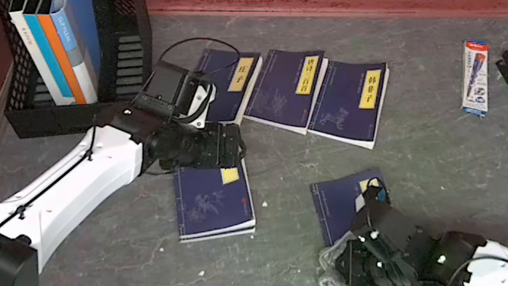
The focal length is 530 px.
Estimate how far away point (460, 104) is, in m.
1.077
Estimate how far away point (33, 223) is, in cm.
46.7
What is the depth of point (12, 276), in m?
0.421
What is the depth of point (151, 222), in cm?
91.8
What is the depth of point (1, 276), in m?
0.423
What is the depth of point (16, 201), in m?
0.486
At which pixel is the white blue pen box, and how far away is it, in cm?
(474, 94), 108.0 cm
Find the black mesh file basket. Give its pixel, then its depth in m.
(68, 3), 0.807 m
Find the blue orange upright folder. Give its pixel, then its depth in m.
(71, 25), 0.836 m
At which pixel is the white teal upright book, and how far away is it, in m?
(28, 25), 0.816 m
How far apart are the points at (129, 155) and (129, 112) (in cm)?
7.1
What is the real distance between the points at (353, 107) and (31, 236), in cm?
71.9
